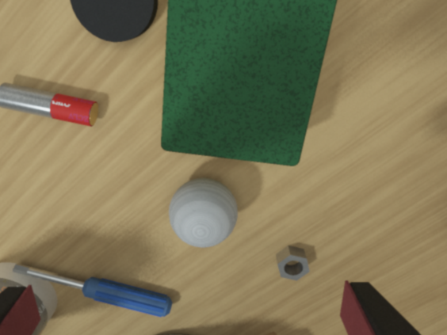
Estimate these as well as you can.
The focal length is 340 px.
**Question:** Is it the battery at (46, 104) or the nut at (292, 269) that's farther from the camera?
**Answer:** nut

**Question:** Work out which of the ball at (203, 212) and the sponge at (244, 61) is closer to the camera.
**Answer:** sponge

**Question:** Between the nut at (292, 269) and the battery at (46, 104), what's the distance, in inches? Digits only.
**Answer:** 7.2

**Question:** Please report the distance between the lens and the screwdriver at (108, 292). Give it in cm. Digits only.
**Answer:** 23.8

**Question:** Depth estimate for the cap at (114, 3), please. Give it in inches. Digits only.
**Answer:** 6.3

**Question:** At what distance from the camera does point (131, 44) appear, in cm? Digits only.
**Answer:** 18.0

